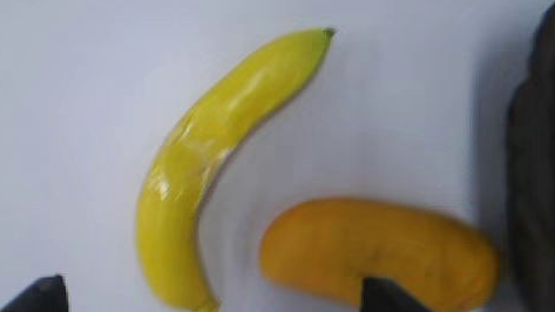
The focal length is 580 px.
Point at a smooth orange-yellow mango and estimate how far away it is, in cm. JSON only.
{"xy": [376, 253], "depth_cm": 30.1}
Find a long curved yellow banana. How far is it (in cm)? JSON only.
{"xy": [207, 165], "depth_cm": 30.4}
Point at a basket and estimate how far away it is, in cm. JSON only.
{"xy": [542, 195], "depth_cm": 27.9}
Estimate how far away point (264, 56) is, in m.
0.313
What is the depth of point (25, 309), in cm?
10.0
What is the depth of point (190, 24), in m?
0.329
